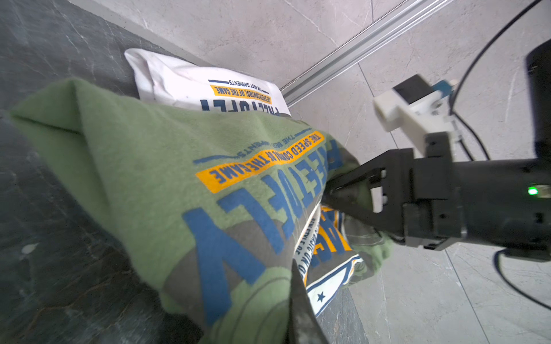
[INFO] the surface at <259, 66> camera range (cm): 33.2
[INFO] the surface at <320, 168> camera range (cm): 15.1
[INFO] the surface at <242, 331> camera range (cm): 5.3
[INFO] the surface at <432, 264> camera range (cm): 36.4
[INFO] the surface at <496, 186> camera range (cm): 11.3
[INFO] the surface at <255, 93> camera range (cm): 22.9
